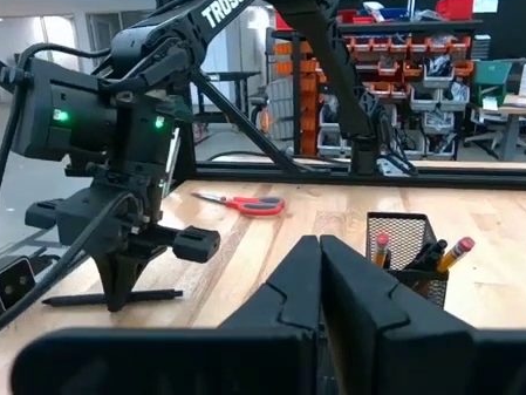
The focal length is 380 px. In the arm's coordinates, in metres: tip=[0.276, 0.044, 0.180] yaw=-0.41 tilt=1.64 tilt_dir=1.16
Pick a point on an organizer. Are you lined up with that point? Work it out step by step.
Organizer: at (407, 226)
Going straight down, the gripper lands: below the image
Gap right in the image ≈ 0.102 m
Gap up in the image ≈ 0.218 m
Image right, in the arm's axes = (cos(yaw), sin(yaw)) = (cos(-0.41), sin(-0.41)) = (0.917, -0.399)
Image up, in the arm's axes = (-sin(yaw), cos(yaw)) = (0.399, 0.917)
Move = gap right × image right + gap up × image up = 0.102 × (0.917, -0.399) + 0.218 × (0.399, 0.917) = (0.181, 0.159) m
New position = tip + move = (0.276, 0.044) + (0.181, 0.159) = (0.457, 0.203) m
Length of the move = √(0.181² + 0.159²) = 0.241 m
Lined up (within 0.02 m)? 0.241 ≥ 0.02, so no
